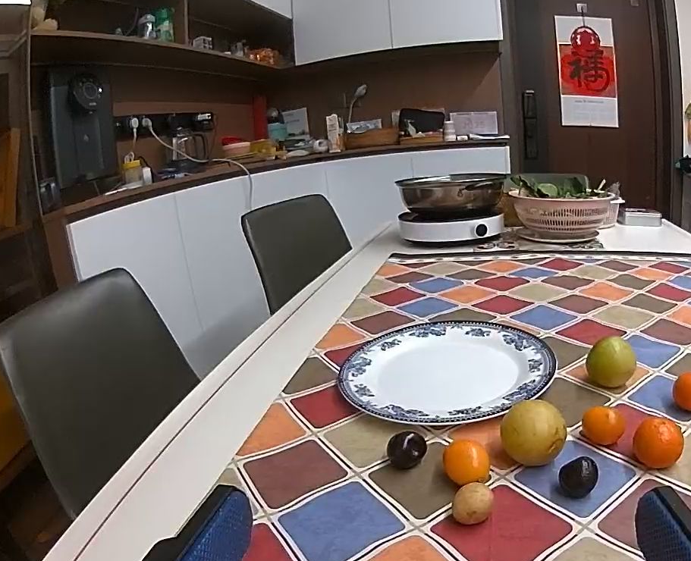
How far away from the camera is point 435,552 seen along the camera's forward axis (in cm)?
24.1

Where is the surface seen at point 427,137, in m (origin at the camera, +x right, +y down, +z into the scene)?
(0.373, -0.709, 2.199)

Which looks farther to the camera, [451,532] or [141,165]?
[141,165]

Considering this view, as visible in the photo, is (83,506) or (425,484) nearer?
(425,484)

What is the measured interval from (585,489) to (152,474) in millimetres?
354

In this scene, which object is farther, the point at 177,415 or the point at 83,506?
the point at 83,506

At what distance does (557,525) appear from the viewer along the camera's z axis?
239mm

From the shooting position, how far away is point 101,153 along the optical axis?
53.32 inches

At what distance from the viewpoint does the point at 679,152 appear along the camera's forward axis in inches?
77.56

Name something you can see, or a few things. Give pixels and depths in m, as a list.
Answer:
- blue-rimmed white plate (447, 371): 0.458 m
- yellow pear (533, 432): 0.285 m
- hotpot cooker (450, 214): 1.028 m
- green apple (610, 362): 0.363 m

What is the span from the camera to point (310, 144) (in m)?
2.38

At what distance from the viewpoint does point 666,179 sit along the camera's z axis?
2.10 m

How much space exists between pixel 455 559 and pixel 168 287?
3.632ft

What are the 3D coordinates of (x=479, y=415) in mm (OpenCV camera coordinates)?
(107, 109, 354)

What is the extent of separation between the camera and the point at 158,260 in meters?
1.16

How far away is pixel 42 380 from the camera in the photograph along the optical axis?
68.3 centimetres

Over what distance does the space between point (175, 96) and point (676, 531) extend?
2076 millimetres

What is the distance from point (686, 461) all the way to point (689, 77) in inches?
99.76
